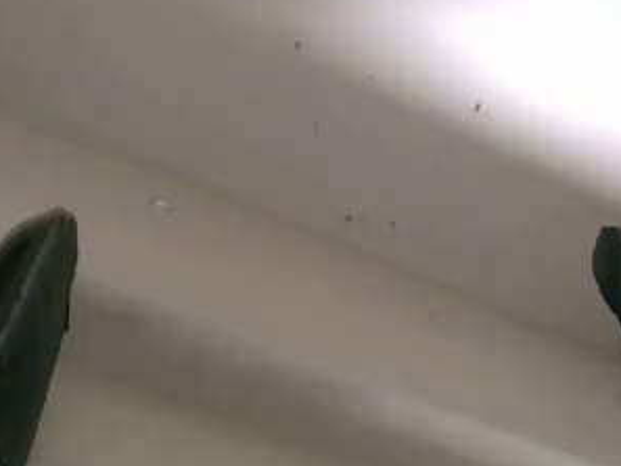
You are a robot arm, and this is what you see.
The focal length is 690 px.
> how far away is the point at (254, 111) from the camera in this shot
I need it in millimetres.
I'd estimate 266 millimetres.
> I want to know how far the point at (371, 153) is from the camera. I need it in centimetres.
Maybe 27.6 centimetres.
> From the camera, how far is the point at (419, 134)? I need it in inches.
Roughly 10.8 inches.
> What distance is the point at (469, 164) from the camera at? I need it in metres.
The depth is 0.280 metres.
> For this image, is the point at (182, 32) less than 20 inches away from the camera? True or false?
true
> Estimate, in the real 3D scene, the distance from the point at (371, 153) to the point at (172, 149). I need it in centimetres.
Somewhere around 7.9 centimetres.
